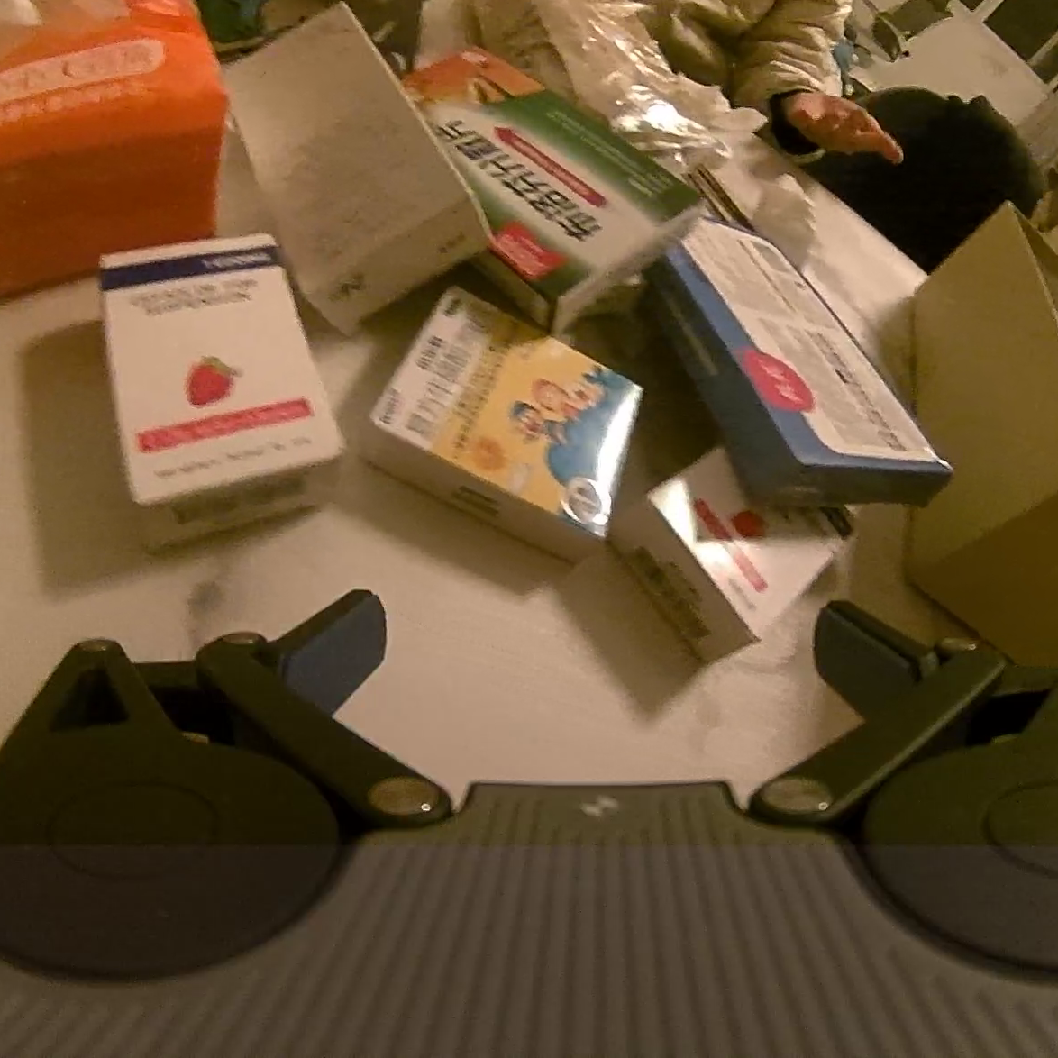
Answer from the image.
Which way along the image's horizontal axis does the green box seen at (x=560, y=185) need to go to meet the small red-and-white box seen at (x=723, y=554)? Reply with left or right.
right
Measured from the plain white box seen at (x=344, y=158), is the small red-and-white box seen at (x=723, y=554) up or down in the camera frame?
down
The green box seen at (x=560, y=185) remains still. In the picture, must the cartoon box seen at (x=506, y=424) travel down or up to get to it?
up
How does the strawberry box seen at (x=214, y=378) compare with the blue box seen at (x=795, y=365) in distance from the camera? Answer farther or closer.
closer
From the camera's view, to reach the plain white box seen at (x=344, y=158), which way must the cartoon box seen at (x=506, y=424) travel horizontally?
left
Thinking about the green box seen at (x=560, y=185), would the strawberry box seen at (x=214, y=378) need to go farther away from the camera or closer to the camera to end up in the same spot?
farther
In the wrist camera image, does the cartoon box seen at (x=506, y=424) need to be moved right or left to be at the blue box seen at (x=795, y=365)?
right
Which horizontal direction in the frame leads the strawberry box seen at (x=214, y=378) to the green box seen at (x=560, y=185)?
right
